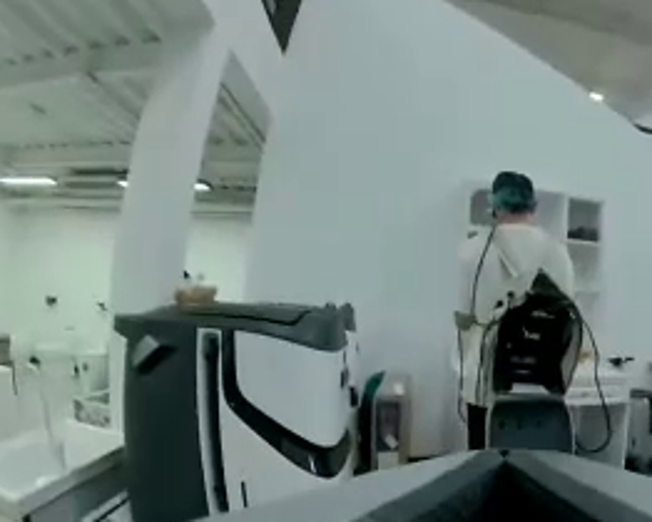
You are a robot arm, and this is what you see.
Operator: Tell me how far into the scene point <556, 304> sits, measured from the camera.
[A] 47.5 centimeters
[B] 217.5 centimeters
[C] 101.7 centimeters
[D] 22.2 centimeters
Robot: [C]
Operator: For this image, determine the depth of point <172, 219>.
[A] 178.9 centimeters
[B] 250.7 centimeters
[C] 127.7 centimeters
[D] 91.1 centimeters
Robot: [A]
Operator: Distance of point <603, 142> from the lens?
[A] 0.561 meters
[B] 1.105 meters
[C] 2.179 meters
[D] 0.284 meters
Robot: [C]
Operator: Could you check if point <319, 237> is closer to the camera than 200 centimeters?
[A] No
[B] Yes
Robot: [A]
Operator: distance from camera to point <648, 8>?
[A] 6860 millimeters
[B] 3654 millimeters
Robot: [B]
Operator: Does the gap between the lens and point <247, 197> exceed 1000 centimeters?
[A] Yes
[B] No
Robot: [B]
